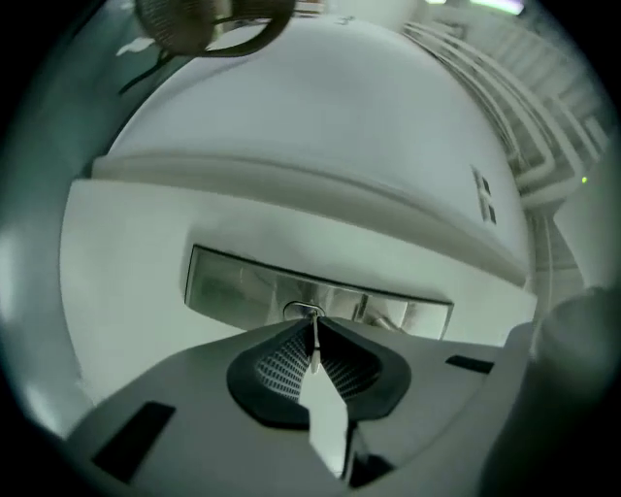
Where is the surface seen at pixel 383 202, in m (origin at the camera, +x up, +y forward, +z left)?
(0.074, 0.221, -0.116)

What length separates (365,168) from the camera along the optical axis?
244 millimetres

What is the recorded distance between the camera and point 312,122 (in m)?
0.252

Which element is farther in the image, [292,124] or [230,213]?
[292,124]

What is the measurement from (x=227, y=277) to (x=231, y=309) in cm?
3.6

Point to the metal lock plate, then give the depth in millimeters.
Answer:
(233, 288), 143 millimeters

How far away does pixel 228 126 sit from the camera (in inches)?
8.85

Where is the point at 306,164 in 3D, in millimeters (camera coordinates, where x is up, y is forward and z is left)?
(134, 219, 10)

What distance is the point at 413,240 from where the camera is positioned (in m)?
0.210

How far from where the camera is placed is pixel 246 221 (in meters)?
0.153

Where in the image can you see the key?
(315,354)

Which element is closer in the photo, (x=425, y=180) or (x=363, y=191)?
(x=363, y=191)

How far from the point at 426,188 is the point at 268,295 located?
369mm

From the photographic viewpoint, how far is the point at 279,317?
14.6 cm

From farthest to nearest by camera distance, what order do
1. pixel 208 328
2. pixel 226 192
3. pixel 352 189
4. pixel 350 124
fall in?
1. pixel 350 124
2. pixel 352 189
3. pixel 226 192
4. pixel 208 328

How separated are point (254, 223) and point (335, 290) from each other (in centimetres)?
11.3

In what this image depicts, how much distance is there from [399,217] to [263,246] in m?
0.213

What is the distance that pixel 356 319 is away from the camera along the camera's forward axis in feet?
0.493

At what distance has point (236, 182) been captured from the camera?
187 mm
